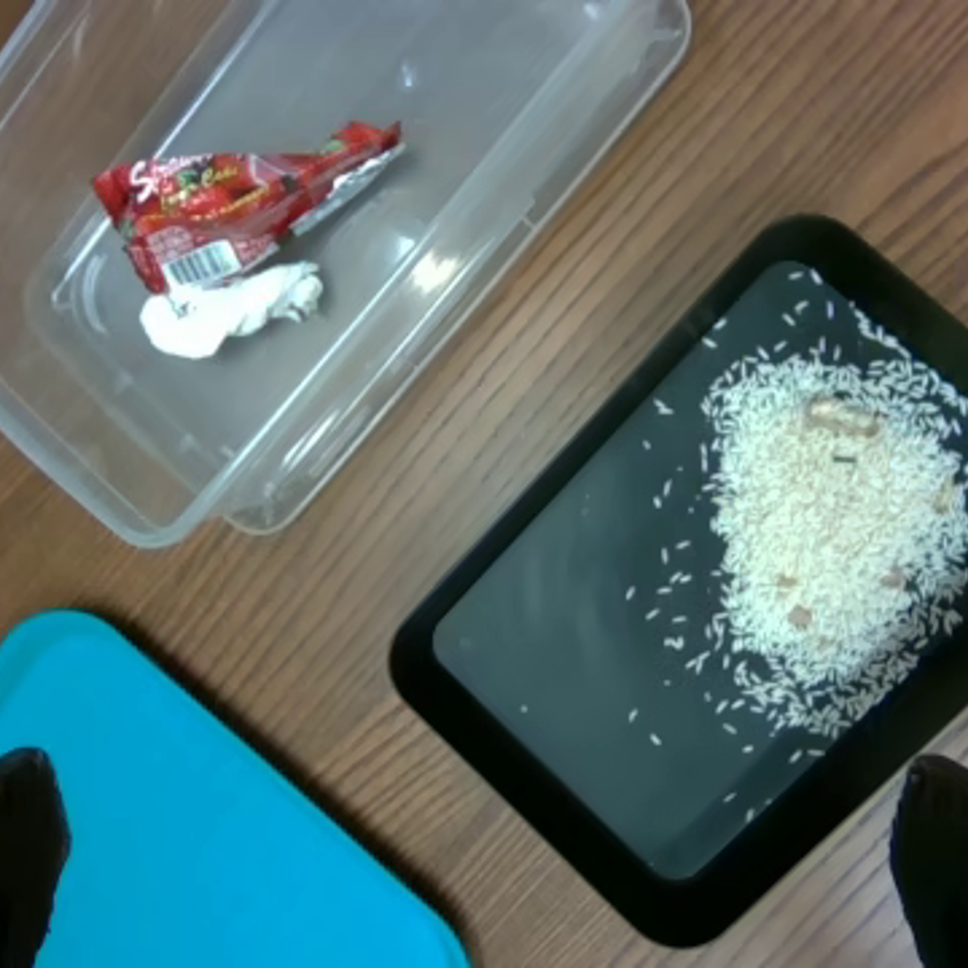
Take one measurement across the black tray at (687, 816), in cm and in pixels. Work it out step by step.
True span ~ 20.0 cm
Opposite edges: (598, 417), (925, 739)
Apparent span = sqrt((925 - 598)**2 + (739 - 417)**2) = 459 px
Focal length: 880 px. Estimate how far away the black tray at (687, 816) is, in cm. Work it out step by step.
Distance from the camera = focal length * true span / apparent span = 880 * 20.0 / 459 = 38.3 cm
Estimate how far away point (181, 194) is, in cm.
37.4
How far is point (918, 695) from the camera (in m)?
0.380
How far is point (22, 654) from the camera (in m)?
0.468
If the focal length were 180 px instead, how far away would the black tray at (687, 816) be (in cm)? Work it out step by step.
Distance from the camera = focal length * true span / apparent span = 180 * 20.0 / 459 = 7.8 cm
